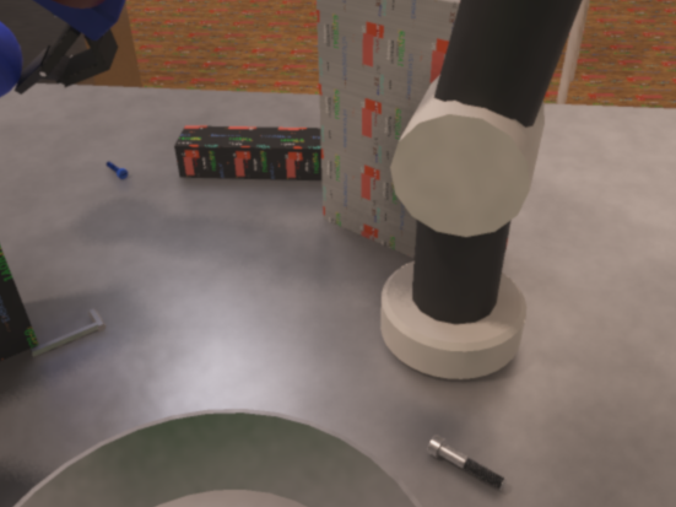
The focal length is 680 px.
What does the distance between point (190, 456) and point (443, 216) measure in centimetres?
20.6

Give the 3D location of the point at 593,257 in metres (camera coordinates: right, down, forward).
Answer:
(0.218, 0.003, 0.585)

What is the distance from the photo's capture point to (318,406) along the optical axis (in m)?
0.459

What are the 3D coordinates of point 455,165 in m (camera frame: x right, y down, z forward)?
(0.066, -0.050, 0.383)

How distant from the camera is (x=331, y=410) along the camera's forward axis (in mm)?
457

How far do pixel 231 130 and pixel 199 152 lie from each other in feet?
0.143

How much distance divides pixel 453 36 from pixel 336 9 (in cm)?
16.2

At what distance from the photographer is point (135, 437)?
0.390m

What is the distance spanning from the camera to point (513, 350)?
48.0cm

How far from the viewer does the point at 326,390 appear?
47.0 centimetres

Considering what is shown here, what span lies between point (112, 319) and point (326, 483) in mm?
235

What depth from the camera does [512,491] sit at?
0.407 m

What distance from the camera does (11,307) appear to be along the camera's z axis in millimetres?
479

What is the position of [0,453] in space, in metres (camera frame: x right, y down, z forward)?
(-0.215, 0.128, 0.432)

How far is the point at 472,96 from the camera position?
0.370 metres

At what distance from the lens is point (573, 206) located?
0.647 meters
